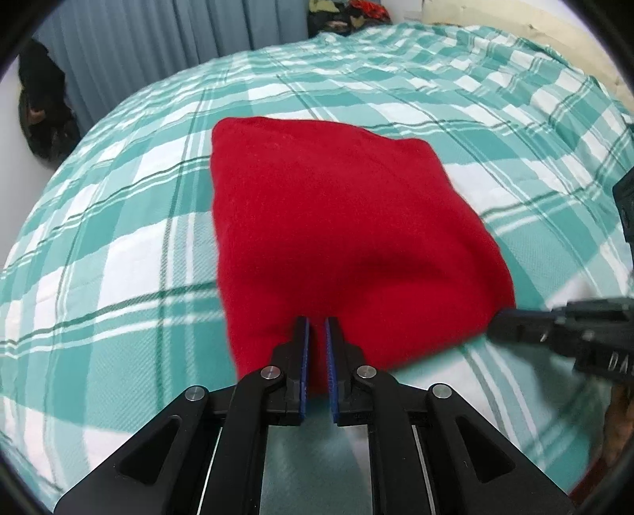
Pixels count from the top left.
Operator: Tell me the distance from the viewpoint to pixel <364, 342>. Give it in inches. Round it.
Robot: It's about 5 in away.
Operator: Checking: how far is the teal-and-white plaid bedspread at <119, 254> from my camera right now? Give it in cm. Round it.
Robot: It's about 19 cm away.
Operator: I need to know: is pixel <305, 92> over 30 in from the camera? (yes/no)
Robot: No
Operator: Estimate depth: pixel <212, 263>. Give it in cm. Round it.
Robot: Looks like 18 cm.
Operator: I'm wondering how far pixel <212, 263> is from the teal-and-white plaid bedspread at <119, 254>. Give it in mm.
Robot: About 123 mm, straight-line.
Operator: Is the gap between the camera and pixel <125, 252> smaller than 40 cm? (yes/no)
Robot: Yes
